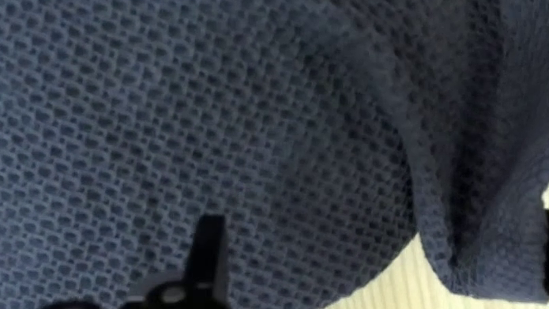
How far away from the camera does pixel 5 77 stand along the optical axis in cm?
18.0

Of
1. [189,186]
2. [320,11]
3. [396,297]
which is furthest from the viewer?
[396,297]

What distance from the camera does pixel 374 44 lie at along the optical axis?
0.159 m

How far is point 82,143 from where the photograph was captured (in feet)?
0.577

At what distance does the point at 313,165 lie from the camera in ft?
0.568

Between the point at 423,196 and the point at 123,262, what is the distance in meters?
0.094

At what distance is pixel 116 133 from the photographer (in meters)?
0.175

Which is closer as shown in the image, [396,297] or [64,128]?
[64,128]

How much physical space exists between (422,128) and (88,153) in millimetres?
101

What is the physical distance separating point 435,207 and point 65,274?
0.118 m

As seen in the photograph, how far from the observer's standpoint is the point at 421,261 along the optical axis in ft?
0.779

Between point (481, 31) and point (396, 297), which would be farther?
point (396, 297)

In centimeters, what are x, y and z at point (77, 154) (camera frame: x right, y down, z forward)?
(-6.1, 0.0, 17.7)

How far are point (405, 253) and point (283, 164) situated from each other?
0.297ft

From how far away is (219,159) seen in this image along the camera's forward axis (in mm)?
174

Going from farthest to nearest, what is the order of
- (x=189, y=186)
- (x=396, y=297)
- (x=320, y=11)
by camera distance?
(x=396, y=297), (x=189, y=186), (x=320, y=11)

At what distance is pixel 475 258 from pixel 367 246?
33 millimetres

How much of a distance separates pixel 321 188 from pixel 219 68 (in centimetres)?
4.7

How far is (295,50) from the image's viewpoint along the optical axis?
16.5 cm

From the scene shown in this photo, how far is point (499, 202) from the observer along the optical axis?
156 mm

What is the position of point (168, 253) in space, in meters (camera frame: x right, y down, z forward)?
(-0.033, 0.031, 0.180)

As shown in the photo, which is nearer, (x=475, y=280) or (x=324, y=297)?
(x=475, y=280)

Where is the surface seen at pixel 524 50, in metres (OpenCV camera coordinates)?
(0.074, -0.031, 0.171)
